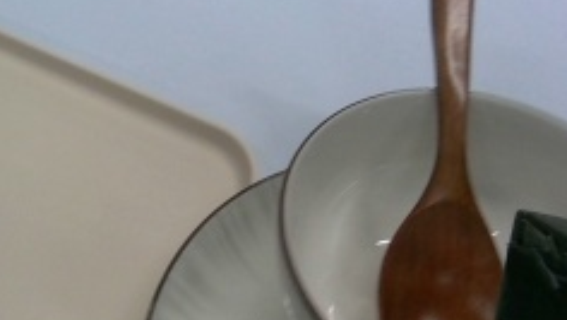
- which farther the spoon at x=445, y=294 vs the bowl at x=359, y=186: The bowl.
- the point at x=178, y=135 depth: 26.2cm.
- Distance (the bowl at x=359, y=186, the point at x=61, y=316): 12.8cm.
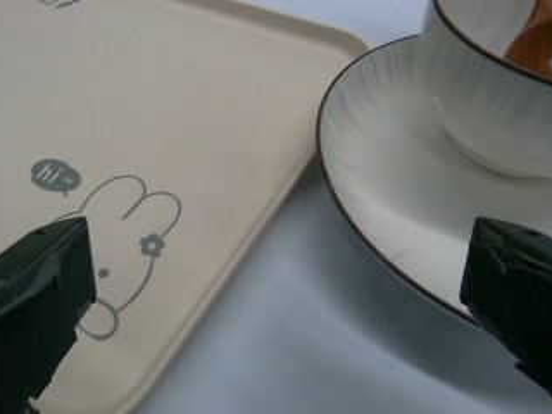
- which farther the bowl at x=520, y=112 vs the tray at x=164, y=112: The tray.
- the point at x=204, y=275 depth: 15.8cm.
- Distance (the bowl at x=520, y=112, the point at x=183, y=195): 14.0cm.
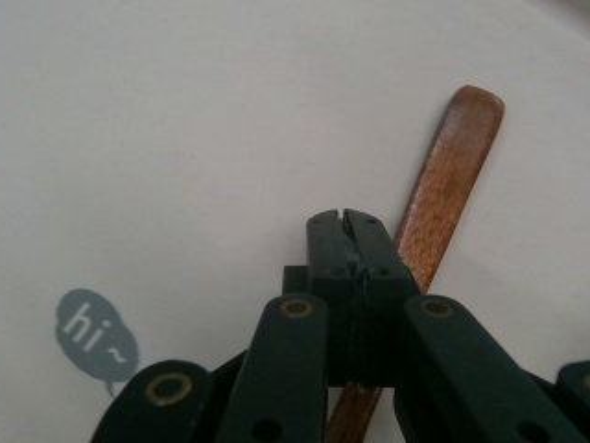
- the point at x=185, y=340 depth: 11.5cm.
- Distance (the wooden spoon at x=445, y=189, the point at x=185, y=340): 8.7cm.
